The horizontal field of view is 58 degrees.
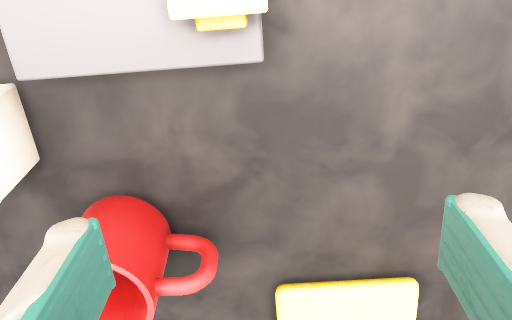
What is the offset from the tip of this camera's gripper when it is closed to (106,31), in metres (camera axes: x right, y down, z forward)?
(-0.084, -0.092, 0.112)

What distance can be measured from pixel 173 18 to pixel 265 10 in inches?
1.75

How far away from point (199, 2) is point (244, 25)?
26mm

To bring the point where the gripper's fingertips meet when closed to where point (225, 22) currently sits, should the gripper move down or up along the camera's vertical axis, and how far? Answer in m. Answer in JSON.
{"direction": "up", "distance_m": 0.092}

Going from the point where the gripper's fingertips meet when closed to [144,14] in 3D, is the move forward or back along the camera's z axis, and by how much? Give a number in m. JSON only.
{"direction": "forward", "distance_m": 0.108}

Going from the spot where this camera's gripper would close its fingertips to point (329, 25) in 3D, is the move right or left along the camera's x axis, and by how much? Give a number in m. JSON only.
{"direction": "right", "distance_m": 0.039}

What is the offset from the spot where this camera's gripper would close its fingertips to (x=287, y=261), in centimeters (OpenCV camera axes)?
(2.0, 5.4, 21.8)

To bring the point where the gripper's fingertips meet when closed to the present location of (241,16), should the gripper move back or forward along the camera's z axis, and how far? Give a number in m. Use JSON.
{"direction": "forward", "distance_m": 0.095}

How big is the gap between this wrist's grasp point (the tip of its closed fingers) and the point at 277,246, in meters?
0.216

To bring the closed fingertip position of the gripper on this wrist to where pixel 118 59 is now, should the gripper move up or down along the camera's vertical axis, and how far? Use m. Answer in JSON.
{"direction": "up", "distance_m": 0.078}

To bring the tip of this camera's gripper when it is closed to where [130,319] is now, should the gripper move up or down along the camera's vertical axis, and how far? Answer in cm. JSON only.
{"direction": "down", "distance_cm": 8.0}

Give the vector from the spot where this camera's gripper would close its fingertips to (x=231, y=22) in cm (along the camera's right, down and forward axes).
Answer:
(-1.7, -9.2, 9.7)

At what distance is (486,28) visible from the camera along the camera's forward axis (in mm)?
272

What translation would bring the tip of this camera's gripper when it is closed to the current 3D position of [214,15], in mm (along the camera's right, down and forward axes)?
(-24, -92, 87)

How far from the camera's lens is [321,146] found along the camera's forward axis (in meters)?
0.307

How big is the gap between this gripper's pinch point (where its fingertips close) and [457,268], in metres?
0.050

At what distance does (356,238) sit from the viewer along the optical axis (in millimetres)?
342

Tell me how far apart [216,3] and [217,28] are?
0.054ft

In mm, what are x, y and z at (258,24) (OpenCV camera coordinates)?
(1, -72, 244)

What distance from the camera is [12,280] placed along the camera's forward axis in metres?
0.363
